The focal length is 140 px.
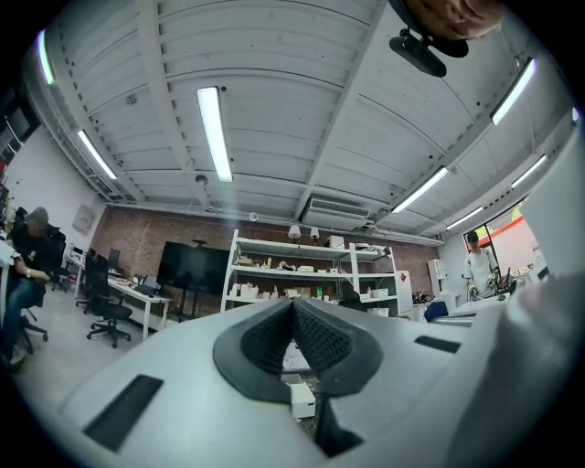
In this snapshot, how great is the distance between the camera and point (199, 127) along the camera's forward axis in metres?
1.315

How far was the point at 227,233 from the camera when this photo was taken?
259.8 centimetres

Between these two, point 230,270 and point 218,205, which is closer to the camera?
point 230,270

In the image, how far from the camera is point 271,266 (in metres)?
2.483

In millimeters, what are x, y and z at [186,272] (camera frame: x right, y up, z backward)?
(-1590, -628, -1764)

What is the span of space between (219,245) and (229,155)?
5.291 ft

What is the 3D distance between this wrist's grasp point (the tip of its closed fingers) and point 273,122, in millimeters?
1824

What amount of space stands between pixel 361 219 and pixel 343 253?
0.896 meters

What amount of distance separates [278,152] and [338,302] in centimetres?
227.7

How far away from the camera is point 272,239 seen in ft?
8.943

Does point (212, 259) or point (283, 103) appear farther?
point (212, 259)

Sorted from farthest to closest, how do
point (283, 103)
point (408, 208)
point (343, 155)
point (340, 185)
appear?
point (408, 208)
point (340, 185)
point (343, 155)
point (283, 103)

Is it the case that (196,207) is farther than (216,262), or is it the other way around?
(196,207)

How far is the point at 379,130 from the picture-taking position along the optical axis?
1286 mm

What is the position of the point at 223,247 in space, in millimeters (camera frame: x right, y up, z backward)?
(-1273, -295, -2467)

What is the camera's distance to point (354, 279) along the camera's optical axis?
201.6cm

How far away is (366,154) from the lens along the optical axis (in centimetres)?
162.7

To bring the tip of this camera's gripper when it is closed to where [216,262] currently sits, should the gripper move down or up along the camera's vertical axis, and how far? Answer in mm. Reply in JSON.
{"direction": "down", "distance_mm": 421}

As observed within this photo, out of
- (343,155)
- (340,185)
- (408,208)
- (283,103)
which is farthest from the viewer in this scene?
(408,208)

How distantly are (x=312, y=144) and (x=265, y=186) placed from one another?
111.5 centimetres

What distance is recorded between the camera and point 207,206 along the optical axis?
8.671 feet

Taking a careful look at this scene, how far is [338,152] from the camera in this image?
1666 mm

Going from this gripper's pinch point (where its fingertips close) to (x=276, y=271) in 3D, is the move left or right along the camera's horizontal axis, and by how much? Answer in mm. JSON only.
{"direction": "left", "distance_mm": 204}

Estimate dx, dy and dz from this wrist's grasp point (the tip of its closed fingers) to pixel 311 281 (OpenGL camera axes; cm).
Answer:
(38.5, -87.6, -238.0)

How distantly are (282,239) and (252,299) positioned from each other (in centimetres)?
136.1

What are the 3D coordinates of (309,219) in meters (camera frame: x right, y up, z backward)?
(0.384, 0.242, -2.743)

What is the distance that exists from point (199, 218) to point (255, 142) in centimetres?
199.6
